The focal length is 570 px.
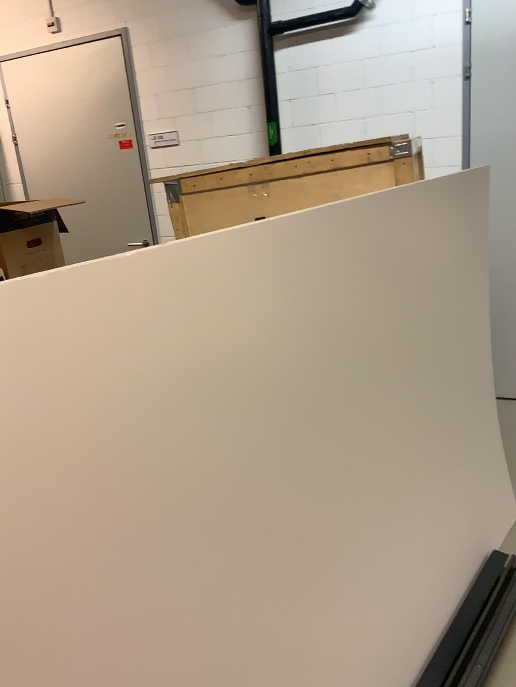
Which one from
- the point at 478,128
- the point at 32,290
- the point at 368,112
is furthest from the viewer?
the point at 368,112

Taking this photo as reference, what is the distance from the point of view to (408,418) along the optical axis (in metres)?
1.76

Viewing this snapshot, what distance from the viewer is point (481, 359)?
2.15 m

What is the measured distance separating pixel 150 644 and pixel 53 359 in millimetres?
561

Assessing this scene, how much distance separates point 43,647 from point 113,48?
3615 mm

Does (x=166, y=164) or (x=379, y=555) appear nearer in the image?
(x=379, y=555)

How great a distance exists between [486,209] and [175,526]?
5.81 feet

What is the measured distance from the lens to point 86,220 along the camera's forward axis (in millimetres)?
4051

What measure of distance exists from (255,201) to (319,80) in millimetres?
1681

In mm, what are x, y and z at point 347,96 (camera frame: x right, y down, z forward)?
(500, -1332, 3166)

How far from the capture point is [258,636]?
1.25 meters

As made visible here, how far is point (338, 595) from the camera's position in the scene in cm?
146

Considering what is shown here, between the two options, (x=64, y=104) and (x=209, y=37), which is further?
(x=64, y=104)

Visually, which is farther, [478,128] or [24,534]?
[478,128]

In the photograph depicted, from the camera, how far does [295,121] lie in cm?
330

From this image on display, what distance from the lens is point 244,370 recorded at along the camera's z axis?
1.23 m

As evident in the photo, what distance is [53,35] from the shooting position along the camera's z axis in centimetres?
376

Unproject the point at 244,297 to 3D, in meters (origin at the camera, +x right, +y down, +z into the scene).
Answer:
(-0.03, -0.08, 1.21)

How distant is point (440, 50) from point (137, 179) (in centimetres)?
202

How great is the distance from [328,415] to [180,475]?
1.57 feet

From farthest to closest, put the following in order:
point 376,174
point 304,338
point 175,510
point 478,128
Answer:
point 478,128 > point 376,174 > point 304,338 > point 175,510

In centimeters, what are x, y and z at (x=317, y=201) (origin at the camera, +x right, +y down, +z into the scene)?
(19, -43, 180)

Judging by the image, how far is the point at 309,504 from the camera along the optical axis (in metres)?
1.40
